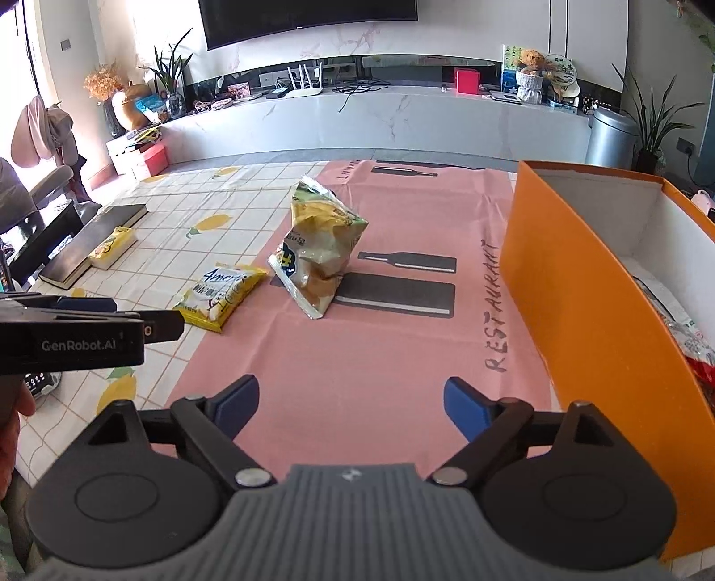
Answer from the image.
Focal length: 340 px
Which of these two is further from the camera: the pink cloth located at column 353, row 382, the chip bag located at column 311, row 259?
=> the chip bag
Estimate the true distance between the pink cloth located at column 353, row 382 and the chip bag located at column 311, row 259.
=> roughly 0.111 metres
Judging by the image, how wide do you think the chip bag located at column 311, row 259 is?
=> roughly 0.059 metres
How much does the chip bag located at column 311, row 259 measure along its longest side?
=> roughly 0.096 metres
